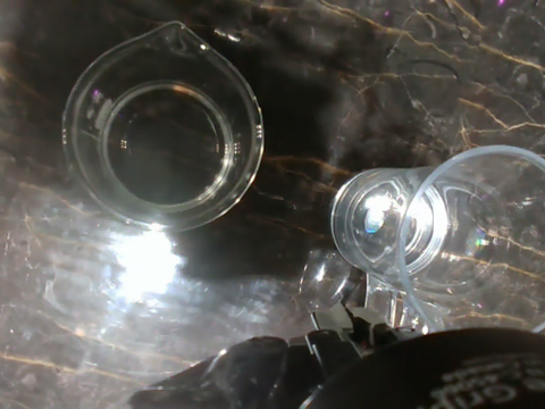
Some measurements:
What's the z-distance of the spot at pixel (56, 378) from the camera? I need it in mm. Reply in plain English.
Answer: Relative to the camera, the spot at pixel (56, 378) sits at a depth of 324mm.
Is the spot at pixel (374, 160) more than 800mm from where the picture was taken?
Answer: No.
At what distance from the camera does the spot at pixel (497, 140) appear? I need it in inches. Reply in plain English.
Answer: The camera sees the spot at pixel (497, 140) at a depth of 14.7in.
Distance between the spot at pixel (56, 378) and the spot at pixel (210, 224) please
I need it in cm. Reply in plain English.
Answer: Measured point to point, the spot at pixel (56, 378) and the spot at pixel (210, 224) are 13.8cm apart.
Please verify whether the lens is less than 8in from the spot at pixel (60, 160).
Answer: No.
